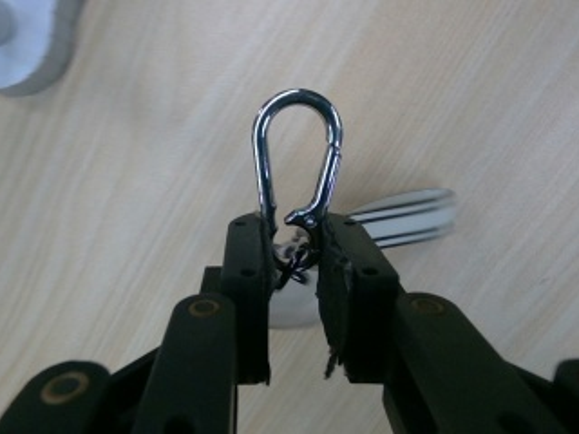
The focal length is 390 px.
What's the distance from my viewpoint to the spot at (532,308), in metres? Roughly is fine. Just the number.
0.19
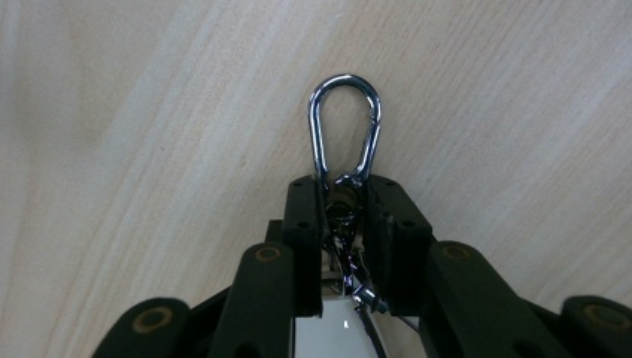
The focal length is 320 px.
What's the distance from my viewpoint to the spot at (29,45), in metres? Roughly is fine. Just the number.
0.10
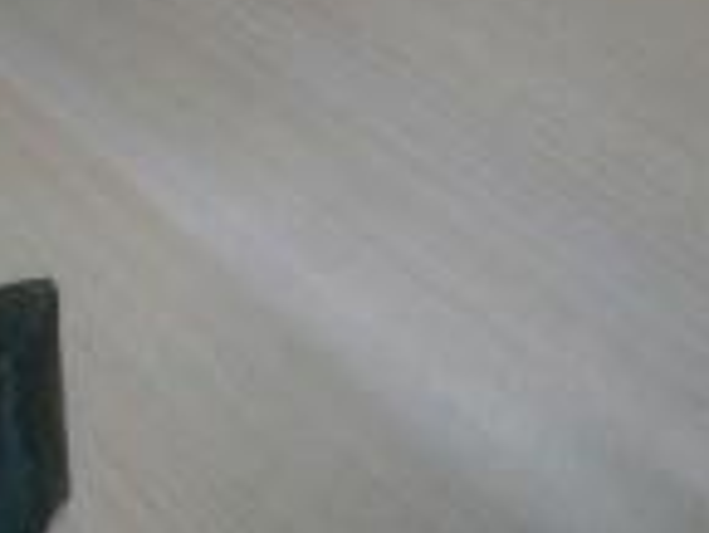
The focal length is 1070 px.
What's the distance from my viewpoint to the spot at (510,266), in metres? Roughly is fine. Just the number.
0.15
